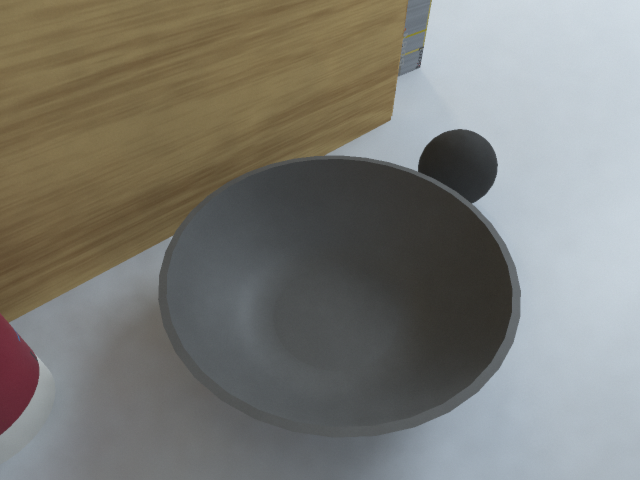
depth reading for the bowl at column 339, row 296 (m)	0.213
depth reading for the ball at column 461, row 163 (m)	0.233
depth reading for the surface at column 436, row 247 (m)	0.213
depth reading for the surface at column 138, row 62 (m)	0.182
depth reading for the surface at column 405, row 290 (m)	0.215
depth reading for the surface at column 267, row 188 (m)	0.222
